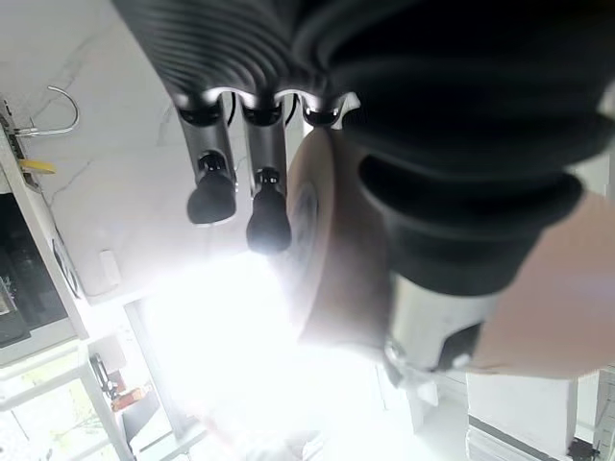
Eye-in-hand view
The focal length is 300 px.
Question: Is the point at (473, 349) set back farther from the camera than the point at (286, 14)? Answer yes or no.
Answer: yes

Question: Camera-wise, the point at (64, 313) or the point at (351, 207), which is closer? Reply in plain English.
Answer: The point at (351, 207) is in front.

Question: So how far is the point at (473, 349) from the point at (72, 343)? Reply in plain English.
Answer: Somewhere around 1.62 metres.

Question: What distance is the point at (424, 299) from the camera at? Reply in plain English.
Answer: 0.07 metres.

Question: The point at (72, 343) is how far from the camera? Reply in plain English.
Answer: Somewhere near 1.25 metres.

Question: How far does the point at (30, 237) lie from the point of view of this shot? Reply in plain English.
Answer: Roughly 1.15 metres from the viewpoint.

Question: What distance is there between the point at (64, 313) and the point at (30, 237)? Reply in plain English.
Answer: 0.33 metres

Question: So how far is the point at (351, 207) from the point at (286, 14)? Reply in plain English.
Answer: Around 0.05 metres, point to point.

